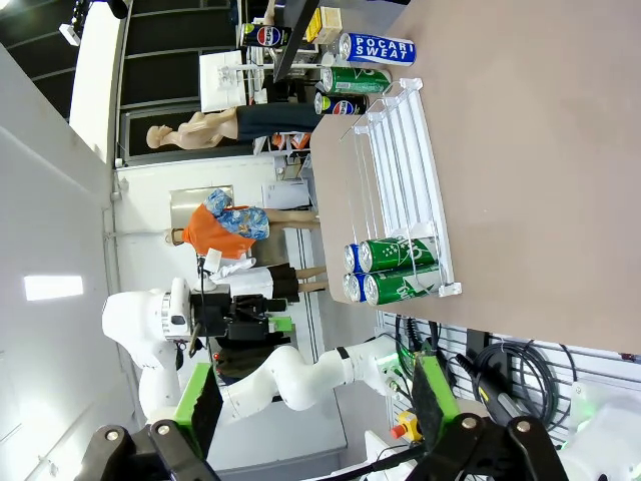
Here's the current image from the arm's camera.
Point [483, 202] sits 1.6 feet from the camera.
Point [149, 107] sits 13.8 feet from the camera.
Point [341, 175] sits 3.3 feet from the camera.
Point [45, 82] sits 10.8 feet from the camera.
